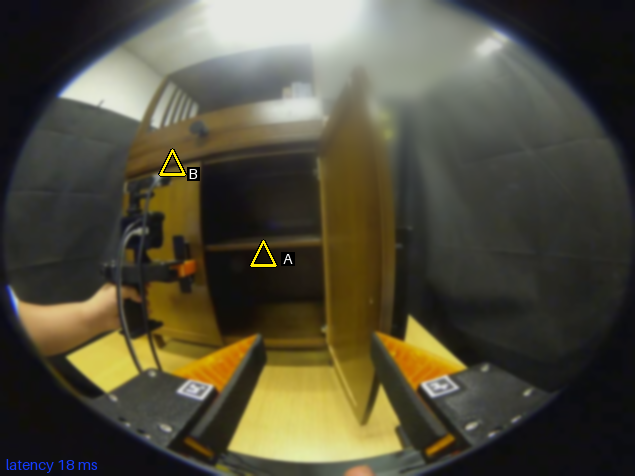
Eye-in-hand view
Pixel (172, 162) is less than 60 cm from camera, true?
Yes.
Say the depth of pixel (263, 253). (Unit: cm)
80.4 cm.
